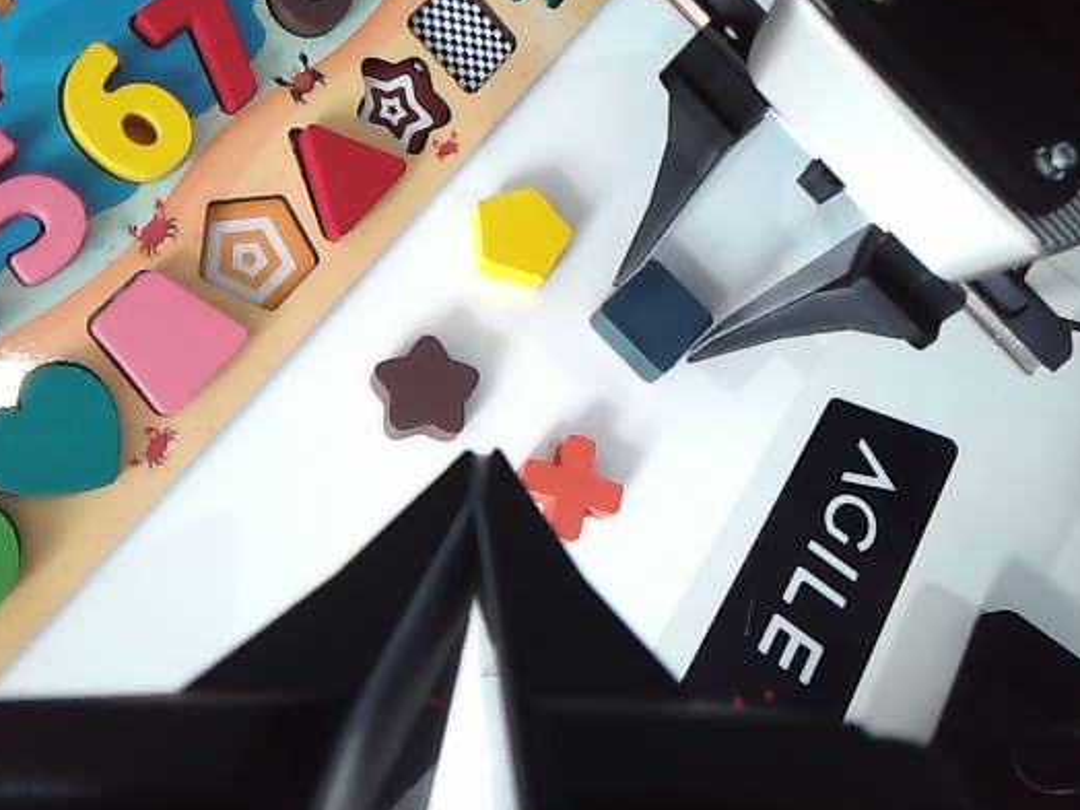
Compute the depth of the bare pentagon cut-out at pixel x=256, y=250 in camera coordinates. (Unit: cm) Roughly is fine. ~29 centimeters
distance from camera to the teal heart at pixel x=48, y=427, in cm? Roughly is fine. ~25 centimeters
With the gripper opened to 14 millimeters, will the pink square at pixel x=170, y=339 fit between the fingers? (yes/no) no
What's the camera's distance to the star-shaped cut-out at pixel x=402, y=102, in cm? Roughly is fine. ~32 centimeters
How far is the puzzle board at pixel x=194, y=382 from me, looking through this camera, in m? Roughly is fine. ~0.27 meters
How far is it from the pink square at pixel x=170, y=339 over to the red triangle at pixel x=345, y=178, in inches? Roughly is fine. ~3 inches
